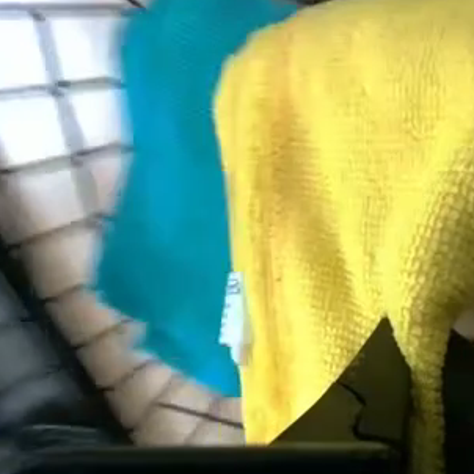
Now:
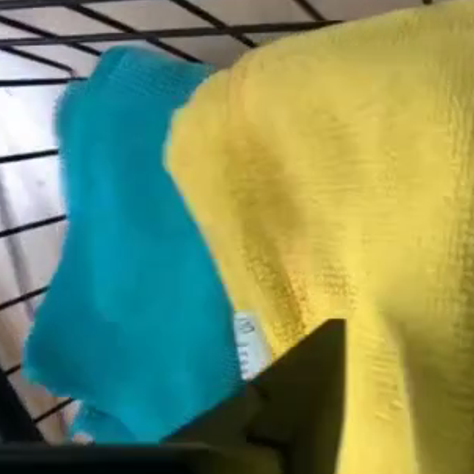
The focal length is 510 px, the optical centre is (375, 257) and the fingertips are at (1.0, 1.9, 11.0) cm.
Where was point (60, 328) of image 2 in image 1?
[123, 252]
